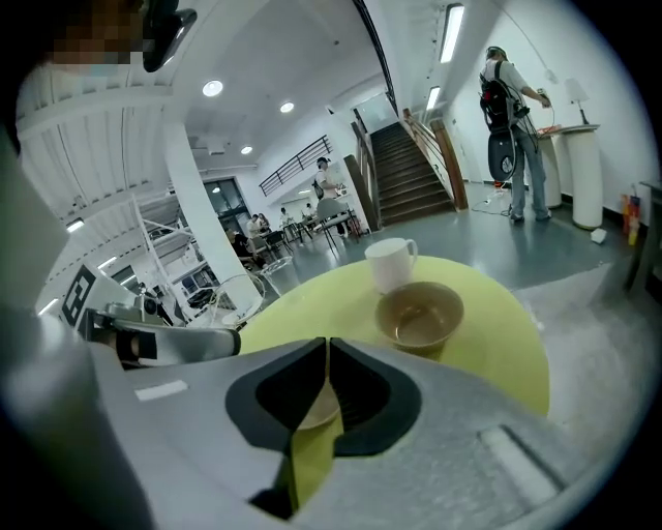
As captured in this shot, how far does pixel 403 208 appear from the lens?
93.54 inches

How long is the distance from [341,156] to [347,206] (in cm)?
84.9

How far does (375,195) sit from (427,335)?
3.107m

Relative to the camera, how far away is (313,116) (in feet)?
16.698

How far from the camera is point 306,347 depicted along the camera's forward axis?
0.295ft

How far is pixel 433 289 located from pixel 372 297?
0.134 metres

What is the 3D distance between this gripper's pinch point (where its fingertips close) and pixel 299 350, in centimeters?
2.3

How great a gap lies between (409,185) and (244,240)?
326.4cm

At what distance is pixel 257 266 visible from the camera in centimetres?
269.3

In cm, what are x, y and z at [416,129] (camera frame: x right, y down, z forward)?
(201.5, -299.9, 263.9)

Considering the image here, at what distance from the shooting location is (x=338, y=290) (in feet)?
1.320

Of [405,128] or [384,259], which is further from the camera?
[405,128]

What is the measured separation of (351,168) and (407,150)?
2.141 metres

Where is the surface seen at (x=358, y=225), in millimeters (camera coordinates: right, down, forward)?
(536, -641, 2652)

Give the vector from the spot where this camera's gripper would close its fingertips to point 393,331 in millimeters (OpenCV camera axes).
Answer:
(102, 48, 99)

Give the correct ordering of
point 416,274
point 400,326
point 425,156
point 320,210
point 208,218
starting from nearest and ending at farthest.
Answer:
point 400,326, point 416,274, point 208,218, point 320,210, point 425,156

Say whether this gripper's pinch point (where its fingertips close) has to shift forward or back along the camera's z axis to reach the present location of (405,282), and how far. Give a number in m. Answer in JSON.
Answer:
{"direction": "forward", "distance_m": 0.166}

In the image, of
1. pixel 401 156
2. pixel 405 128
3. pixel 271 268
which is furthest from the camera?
pixel 405 128

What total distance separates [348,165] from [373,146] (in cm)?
302.7

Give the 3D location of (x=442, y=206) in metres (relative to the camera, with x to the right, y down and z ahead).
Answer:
(1.701, -0.824, 1.949)

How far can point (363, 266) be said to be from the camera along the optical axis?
1.536ft

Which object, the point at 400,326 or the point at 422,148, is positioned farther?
the point at 422,148

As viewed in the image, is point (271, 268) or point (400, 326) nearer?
point (400, 326)

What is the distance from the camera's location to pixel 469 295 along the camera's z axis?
0.660ft

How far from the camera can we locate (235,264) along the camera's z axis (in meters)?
1.507

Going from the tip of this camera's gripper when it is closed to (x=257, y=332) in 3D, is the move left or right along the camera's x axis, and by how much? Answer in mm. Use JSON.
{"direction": "left", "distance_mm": 176}

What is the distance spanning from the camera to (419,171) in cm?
252.6
